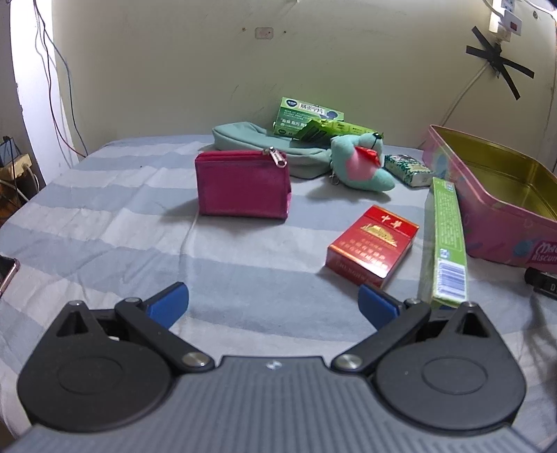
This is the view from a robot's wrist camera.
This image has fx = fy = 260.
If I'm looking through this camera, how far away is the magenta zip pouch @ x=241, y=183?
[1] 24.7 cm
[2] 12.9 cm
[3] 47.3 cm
1
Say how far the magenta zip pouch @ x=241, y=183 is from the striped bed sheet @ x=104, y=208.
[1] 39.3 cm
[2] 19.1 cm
2
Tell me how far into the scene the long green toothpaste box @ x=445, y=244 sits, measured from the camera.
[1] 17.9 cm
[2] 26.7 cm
1
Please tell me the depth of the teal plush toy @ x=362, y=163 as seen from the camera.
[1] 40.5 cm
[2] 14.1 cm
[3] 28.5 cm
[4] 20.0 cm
3
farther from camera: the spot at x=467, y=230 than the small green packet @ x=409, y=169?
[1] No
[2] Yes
1
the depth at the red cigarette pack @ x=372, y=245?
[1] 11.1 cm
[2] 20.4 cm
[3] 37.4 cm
2
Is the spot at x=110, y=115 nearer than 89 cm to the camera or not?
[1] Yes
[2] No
1
